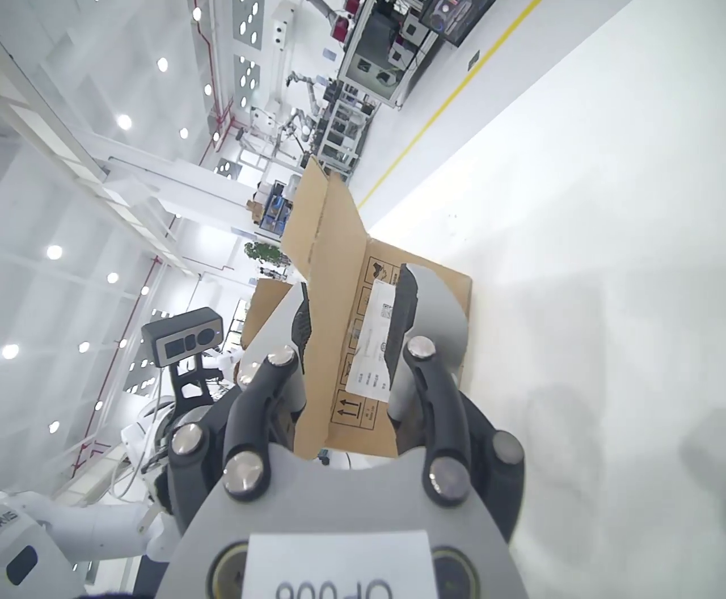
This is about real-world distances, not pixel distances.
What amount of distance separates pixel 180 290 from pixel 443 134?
8.423 meters

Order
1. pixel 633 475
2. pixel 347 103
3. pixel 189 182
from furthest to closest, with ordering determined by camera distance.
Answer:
pixel 189 182 > pixel 347 103 > pixel 633 475

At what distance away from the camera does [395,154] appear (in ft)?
9.710

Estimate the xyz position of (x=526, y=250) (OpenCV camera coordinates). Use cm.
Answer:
(19.2, -4.2, 29.4)

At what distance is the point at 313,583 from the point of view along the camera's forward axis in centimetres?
4.3

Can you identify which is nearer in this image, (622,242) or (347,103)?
(622,242)

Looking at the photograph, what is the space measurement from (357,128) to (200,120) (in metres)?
5.073

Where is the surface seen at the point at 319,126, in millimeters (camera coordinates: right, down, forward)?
(-630, -2964, 4923)

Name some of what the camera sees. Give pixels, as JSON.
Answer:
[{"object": "box", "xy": [346, 237]}]

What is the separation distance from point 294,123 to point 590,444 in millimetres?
5864

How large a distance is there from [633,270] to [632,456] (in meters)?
0.132

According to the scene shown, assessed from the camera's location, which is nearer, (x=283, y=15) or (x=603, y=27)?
(x=603, y=27)

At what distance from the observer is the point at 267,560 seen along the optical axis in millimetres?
45

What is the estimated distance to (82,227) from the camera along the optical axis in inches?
231.68

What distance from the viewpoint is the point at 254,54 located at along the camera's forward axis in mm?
6241

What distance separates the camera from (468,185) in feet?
1.426

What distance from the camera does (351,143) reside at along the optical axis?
4.906 m

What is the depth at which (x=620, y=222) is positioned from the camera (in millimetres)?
208
